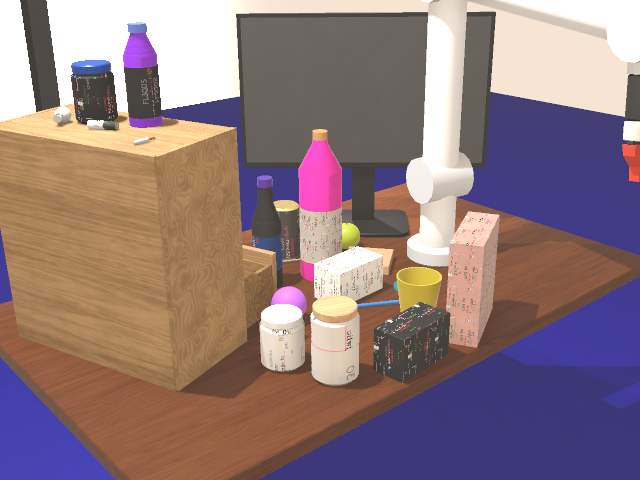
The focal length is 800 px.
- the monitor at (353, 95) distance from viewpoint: 1.85 m
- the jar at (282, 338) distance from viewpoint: 1.31 m
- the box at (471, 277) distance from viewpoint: 1.36 m
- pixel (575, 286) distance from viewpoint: 1.63 m
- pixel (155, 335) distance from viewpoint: 1.26 m
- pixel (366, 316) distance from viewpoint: 1.52 m
